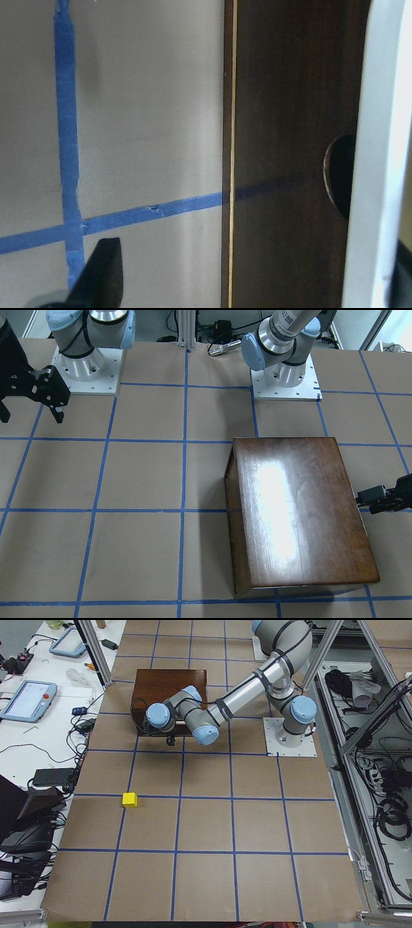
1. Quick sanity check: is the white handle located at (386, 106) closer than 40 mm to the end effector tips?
no
